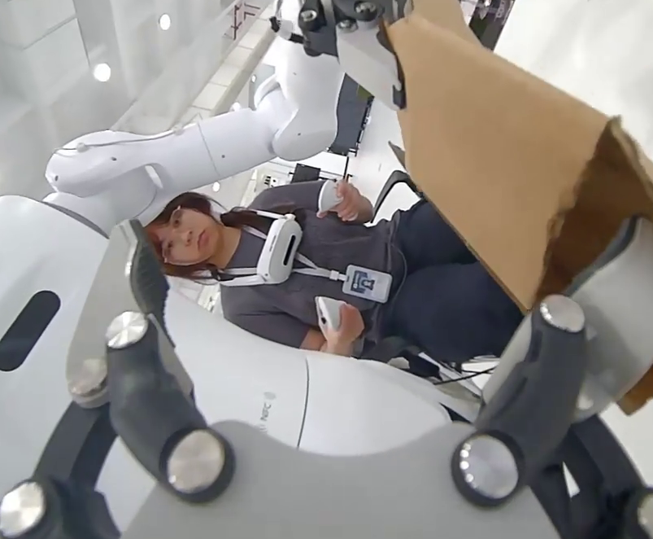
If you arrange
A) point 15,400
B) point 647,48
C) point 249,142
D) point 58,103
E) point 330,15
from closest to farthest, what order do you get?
1. point 330,15
2. point 647,48
3. point 15,400
4. point 249,142
5. point 58,103

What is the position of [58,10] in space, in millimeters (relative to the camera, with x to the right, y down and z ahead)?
(-2872, -2697, 3738)

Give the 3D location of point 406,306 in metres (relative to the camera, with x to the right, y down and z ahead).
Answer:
(0.172, 0.081, 0.887)

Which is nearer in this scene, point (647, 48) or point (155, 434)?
point (155, 434)

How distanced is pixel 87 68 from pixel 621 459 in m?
5.66

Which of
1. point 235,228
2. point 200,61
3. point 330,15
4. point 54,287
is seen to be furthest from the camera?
point 200,61

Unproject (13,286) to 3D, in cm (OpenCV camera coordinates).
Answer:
(-26.2, 1.4, 34.0)

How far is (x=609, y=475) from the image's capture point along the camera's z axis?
7.3cm

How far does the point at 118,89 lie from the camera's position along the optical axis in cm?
488.2

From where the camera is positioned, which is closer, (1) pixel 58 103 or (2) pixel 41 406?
(2) pixel 41 406

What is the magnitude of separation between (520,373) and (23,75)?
525.4 centimetres

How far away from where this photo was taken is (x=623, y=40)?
263mm

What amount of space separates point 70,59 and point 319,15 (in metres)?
5.34

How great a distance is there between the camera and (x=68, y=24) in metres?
3.90

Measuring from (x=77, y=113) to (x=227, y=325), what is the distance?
533.2 centimetres

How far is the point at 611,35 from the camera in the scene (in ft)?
0.91

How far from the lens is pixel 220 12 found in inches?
233.63

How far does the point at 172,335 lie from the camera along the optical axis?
42.6cm

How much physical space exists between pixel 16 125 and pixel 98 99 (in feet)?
3.57

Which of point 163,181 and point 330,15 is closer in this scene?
point 330,15

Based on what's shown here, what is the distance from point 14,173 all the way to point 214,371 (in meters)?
5.02

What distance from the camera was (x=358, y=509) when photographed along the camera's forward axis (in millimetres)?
60

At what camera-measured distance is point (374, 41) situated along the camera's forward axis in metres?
0.18
